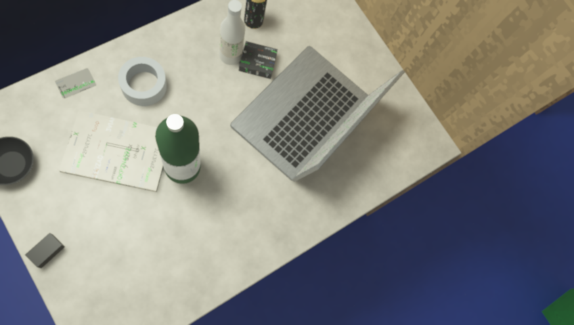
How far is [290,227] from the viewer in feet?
4.191

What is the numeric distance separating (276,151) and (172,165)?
0.295 m

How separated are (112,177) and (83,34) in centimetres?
72.6

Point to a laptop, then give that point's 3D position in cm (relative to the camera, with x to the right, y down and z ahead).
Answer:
(306, 114), at (5.0, -12.6, 135.5)

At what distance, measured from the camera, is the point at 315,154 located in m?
1.297

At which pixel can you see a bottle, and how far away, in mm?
[232,34], 1236 mm

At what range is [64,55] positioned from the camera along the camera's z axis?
5.829ft

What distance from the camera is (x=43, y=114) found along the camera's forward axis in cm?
126.7

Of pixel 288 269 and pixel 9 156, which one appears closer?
pixel 9 156

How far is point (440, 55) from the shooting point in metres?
1.275

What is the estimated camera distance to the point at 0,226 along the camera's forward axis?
2.019 meters

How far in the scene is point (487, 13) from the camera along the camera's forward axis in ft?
3.534

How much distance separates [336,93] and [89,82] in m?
0.632

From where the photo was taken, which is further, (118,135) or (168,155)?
(118,135)

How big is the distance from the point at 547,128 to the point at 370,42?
57.73 inches

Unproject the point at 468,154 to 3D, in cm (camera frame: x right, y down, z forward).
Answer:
(83.5, -3.6, 239.9)

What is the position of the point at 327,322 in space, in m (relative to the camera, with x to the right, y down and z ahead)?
(0.162, 0.645, 2.096)

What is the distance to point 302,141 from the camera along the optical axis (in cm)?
133.1

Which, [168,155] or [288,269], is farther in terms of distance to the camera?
[288,269]

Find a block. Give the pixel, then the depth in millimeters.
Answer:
(45, 250), 1150 millimeters
